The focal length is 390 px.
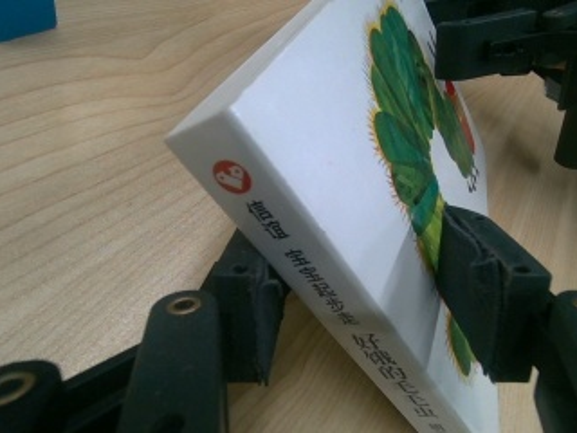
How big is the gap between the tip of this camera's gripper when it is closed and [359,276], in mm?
43

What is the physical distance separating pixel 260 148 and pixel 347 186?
0.071 ft

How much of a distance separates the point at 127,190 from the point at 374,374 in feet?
0.34

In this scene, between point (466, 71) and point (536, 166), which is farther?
point (536, 166)

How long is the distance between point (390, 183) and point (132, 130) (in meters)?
0.11

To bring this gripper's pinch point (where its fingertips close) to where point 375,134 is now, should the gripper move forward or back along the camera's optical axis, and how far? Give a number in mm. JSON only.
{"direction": "back", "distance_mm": 23}

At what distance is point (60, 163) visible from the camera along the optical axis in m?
0.14

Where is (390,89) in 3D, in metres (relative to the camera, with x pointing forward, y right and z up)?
(0.107, 0.028, 0.035)

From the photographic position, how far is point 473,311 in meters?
0.07

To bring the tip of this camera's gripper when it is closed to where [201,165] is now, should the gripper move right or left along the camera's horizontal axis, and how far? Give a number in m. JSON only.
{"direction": "left", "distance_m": 0.034}

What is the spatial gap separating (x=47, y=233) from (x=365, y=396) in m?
0.11

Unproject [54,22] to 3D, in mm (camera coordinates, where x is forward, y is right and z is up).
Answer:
(173, -98, 82)

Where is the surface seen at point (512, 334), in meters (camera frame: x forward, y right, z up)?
(0.066, 0.040, -0.021)

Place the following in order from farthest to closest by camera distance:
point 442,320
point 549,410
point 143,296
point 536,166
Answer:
point 536,166, point 143,296, point 442,320, point 549,410

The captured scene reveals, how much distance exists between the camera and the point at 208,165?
66 millimetres

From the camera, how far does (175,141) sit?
2.60 inches

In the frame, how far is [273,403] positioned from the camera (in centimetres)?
11.6

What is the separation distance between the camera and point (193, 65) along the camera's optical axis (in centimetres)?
19.3

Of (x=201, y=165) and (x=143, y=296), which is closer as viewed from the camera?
(x=201, y=165)

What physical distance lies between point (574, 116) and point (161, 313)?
0.850 feet

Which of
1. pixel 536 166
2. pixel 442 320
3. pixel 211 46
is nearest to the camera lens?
pixel 442 320

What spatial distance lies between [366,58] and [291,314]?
8.4 cm

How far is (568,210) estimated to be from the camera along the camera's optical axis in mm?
244

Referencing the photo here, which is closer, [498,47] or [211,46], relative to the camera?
[498,47]

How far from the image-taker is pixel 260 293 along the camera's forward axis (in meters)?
0.07

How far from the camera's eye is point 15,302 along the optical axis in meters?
0.11

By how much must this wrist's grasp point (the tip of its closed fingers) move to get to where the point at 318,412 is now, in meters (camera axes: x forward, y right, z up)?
(0.006, -0.010, -0.052)
